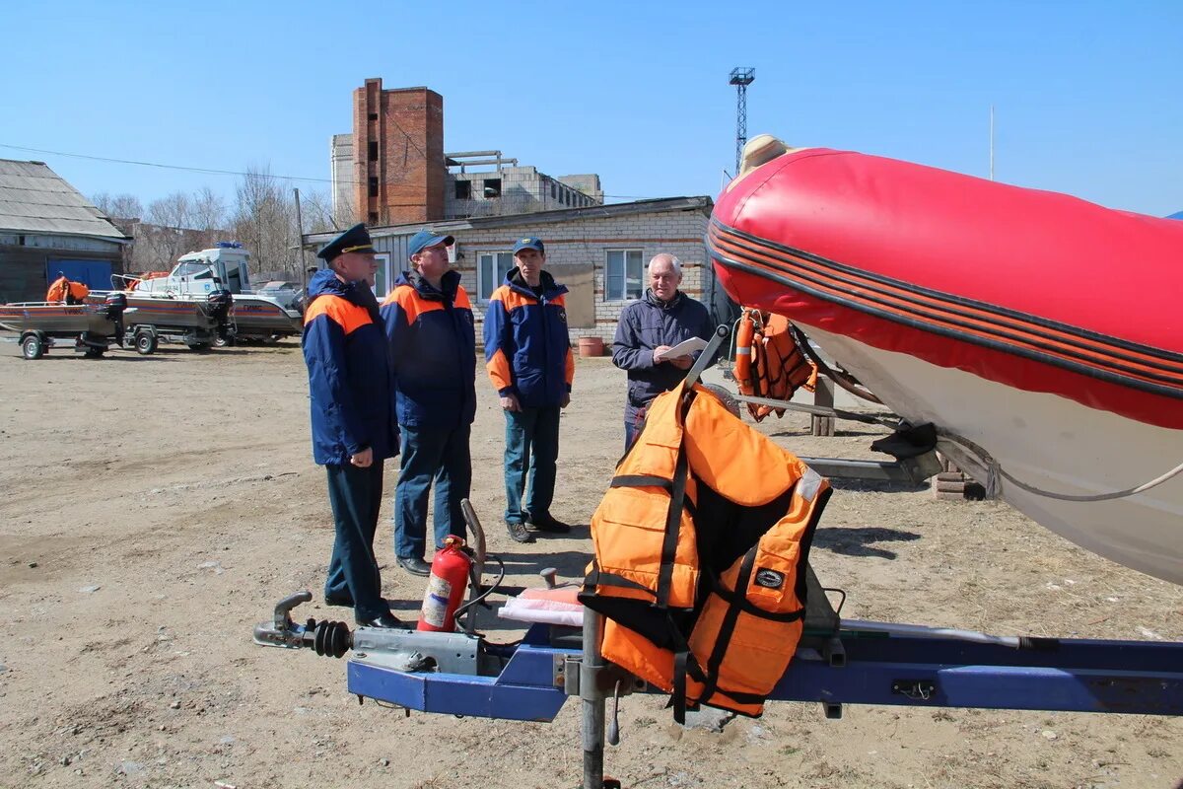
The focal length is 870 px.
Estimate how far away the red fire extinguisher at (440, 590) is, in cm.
291.2
